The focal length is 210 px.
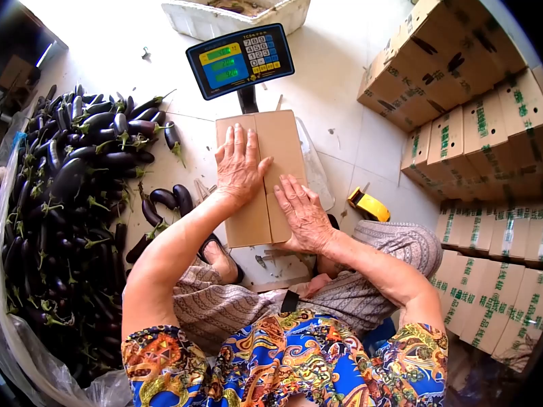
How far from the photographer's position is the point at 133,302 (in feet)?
0.640

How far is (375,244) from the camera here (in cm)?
44.6

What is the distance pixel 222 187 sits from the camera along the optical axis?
391 millimetres

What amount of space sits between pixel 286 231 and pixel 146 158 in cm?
59.4

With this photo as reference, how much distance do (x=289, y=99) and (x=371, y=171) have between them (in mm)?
434

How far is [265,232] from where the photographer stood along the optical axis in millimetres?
423

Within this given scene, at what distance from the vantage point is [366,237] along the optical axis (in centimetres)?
52.1

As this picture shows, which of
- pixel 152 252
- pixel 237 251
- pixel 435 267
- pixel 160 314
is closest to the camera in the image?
pixel 160 314

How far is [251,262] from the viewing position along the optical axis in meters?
0.718

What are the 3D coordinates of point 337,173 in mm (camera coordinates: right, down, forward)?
(248, -111, 751)

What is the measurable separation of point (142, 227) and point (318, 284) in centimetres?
67.0

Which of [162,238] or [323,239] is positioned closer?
[162,238]

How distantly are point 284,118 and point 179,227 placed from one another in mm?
323

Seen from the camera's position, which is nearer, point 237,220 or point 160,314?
point 160,314

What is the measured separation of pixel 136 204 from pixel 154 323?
0.649 meters

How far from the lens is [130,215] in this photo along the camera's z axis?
27.63 inches

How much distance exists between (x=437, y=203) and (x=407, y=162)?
0.907 feet

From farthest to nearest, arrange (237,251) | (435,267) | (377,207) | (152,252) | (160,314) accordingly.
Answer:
(237,251) > (377,207) > (435,267) > (152,252) > (160,314)

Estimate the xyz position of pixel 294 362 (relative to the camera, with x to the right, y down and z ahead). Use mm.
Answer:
(39, 239, 246)

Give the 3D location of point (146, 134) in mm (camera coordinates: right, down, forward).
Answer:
(-447, -253, 625)

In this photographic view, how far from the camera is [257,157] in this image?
16.77 inches

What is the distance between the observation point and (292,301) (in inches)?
17.15

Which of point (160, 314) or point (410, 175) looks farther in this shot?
point (410, 175)
